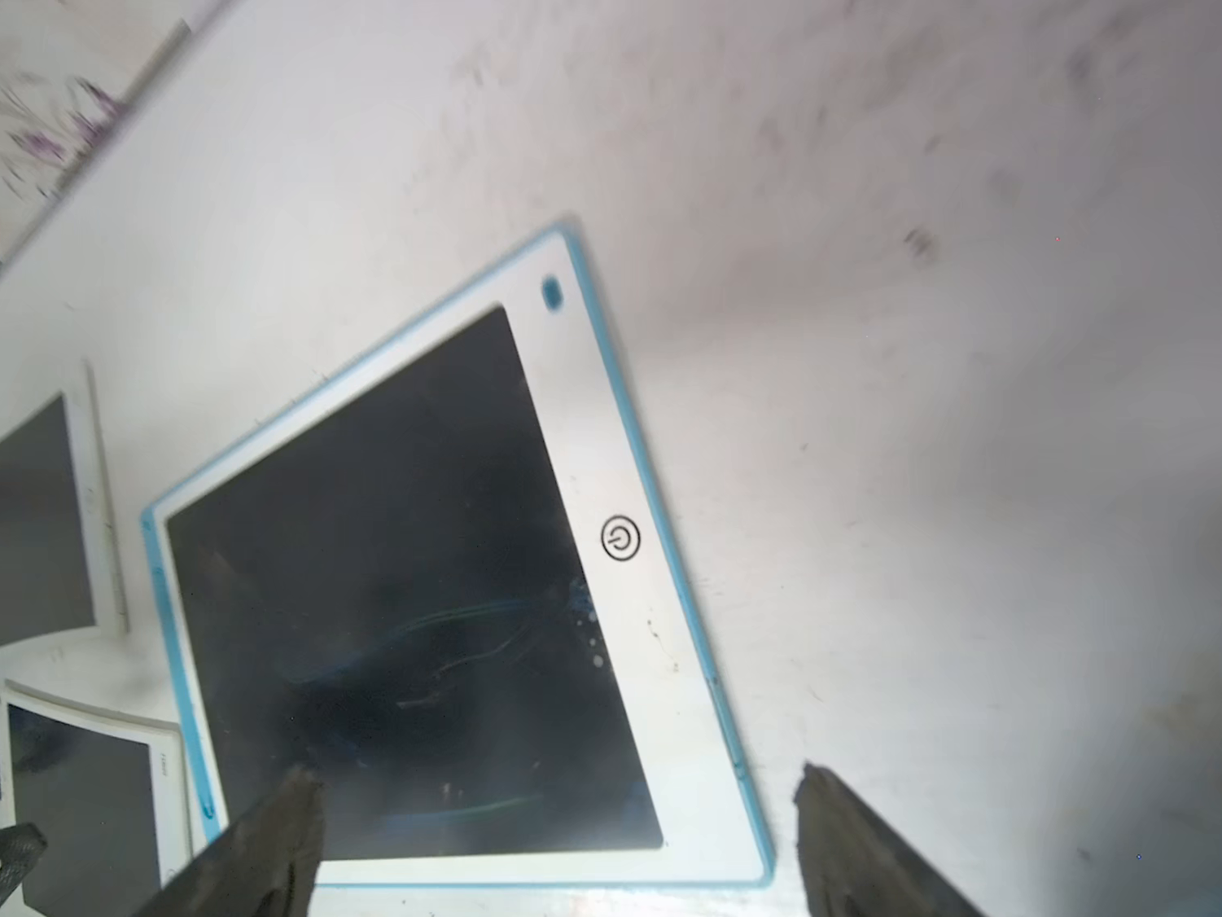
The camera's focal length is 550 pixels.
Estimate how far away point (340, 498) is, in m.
0.229
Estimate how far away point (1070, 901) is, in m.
0.123
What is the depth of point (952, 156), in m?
0.128
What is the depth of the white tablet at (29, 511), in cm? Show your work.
Actual size ~ 15.7 cm
Opposite edges: (15, 414), (49, 646)
Size in the image = sqrt((49 - 15)**2 + (646 - 414)**2) = 234 px
Distance = focal length * actual size / size in the image = 550 * 15.7 / 234 = 36.9 cm
